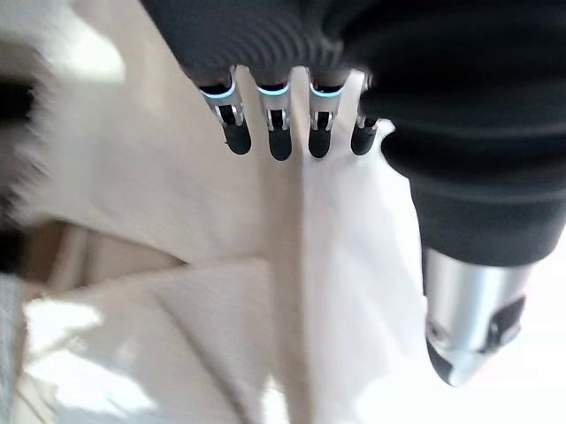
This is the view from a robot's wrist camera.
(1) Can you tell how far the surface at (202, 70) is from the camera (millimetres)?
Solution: Somewhere near 90 millimetres.
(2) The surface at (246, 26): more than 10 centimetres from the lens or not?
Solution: No
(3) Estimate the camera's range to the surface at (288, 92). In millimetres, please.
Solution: The surface at (288, 92) sits about 135 millimetres away.
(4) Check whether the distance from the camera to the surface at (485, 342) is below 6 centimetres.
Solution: No
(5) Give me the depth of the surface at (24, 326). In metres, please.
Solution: 0.208 metres or so.
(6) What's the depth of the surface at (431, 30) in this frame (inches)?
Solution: It's about 1.9 inches away.
